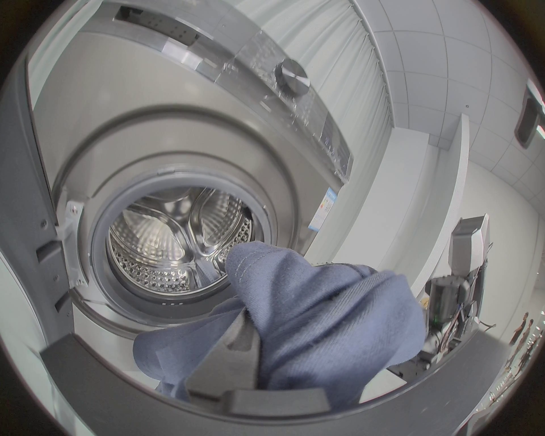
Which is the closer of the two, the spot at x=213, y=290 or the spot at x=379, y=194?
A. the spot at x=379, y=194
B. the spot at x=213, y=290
B
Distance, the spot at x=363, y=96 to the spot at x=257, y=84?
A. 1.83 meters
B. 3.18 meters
A
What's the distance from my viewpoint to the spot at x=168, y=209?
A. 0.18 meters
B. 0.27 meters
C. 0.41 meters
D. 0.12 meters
C
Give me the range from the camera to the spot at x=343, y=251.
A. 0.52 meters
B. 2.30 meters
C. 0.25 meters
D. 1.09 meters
B
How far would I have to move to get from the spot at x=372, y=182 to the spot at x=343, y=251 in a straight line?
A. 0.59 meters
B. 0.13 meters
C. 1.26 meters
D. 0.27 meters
C
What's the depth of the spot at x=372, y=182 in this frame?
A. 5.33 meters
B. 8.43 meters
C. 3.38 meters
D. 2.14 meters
D
